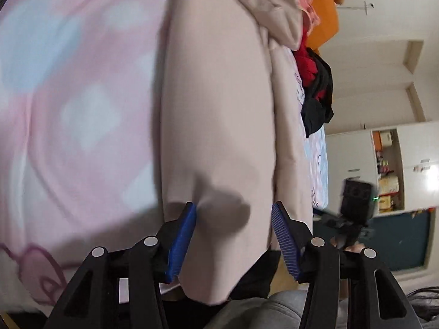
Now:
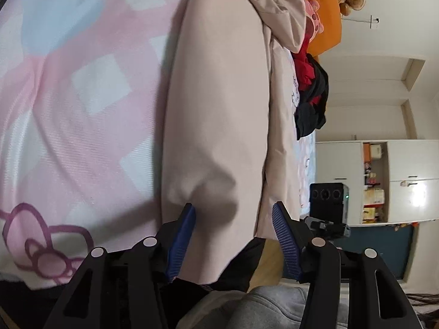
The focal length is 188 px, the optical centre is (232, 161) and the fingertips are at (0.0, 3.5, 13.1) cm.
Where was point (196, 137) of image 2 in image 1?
[194, 164]
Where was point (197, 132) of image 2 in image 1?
[194, 158]
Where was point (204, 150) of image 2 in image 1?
[204, 174]
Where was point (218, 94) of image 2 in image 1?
[212, 110]
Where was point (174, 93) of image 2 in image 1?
[166, 115]
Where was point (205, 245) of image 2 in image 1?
[213, 263]
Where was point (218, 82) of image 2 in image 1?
[211, 97]
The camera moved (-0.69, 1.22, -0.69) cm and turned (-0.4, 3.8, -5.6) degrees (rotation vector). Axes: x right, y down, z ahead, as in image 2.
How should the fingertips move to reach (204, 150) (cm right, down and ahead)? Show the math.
In image 1: (204, 174)
Lens distortion: small
Corrected for the turn = (204, 174) rotated by (0.4, -3.8, 5.6) degrees = (190, 169)
Disparity in y = 169 - 150 = 19 px
Pixels from centre = 169 - 161 = 8 px
Depth = (focal length * move down - pixels from centre * move ahead) / disparity = (188 * 1.22 - 8 * (-0.69)) / 19 = (229.36 - (-5.52)) / 19 = 234.88 / 19 = 12.4 cm
Right of the camera = (x - centre x) * depth / focal length = (204 - 232) * 12.4 / 188 = -1.8 cm
Down from the camera = (y - centre y) * depth / focal length = (150 - 161) * 12.4 / 188 = -0.7 cm
Offset = (right, down, depth) - fingertips = (-1.8, -0.7, 12.4) - (0.0, 3.5, 13.1) = (-1.8, -4.2, -0.7) cm
If I closed now, would that point be between the fingertips? no
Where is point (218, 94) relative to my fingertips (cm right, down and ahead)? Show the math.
In image 1: (212, 110)
Lens distortion: too large to triangulate
Estimated depth ~ 13.8 cm
Right of the camera ~ -1.1 cm
Down from the camera ~ -5.2 cm
Offset = (right, down, depth) - fingertips = (-1.1, -5.2, 13.8) - (0.0, 3.5, 13.1) = (-1.1, -8.7, 0.7) cm
If I closed now, would that point be between the fingertips? no
